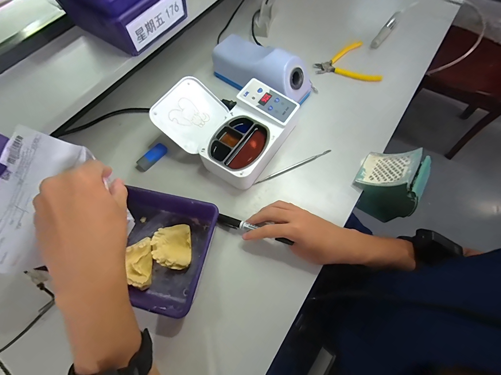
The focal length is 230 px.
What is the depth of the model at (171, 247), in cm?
36.6
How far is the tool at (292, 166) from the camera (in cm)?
43.5
